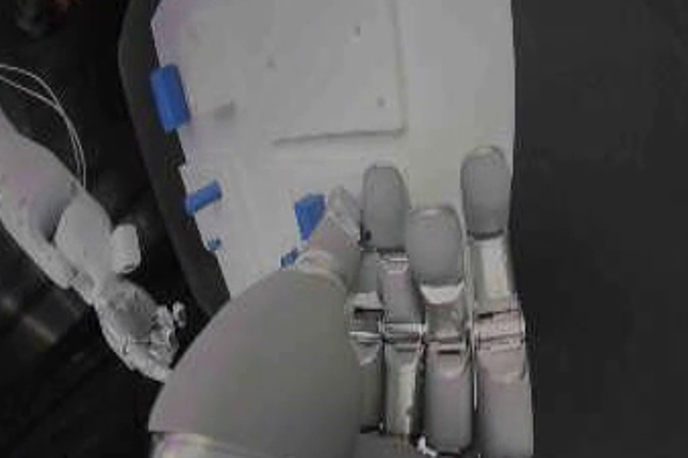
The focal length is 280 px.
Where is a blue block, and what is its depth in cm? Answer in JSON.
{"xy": [165, 82], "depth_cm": 24.6}
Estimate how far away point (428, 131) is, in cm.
11.8
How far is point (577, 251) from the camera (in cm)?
9.4
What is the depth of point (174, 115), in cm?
26.3
